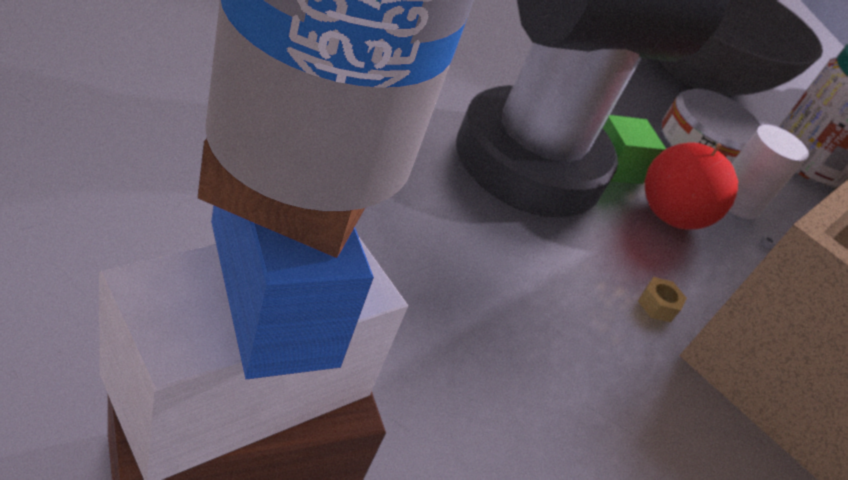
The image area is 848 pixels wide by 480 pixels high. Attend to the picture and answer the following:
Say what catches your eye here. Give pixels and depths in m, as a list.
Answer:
- cylinder (765,169): 0.587 m
- nut (662,299): 0.494 m

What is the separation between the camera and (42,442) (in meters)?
0.33

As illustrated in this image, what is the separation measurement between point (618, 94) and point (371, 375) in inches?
11.79

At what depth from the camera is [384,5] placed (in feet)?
0.52

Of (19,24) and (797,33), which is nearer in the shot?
(19,24)

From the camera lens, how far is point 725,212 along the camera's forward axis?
0.55 meters

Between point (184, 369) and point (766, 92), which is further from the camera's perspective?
point (766, 92)

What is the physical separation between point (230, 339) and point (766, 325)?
321 mm

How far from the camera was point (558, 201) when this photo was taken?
0.53m

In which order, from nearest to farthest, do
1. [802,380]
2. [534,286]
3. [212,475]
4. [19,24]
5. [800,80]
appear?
[212,475], [802,380], [534,286], [19,24], [800,80]

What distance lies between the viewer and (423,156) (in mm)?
551

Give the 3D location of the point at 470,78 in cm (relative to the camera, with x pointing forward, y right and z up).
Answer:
(64.8, 4.0, 13.9)

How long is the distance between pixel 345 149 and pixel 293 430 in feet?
0.51

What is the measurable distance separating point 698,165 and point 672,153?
0.02 m

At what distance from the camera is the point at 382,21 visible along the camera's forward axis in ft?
0.53

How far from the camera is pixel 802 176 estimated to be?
697 millimetres

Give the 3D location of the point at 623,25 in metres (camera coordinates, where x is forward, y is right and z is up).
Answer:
(0.446, 0.119, 0.127)

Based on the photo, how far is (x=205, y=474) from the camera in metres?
0.28
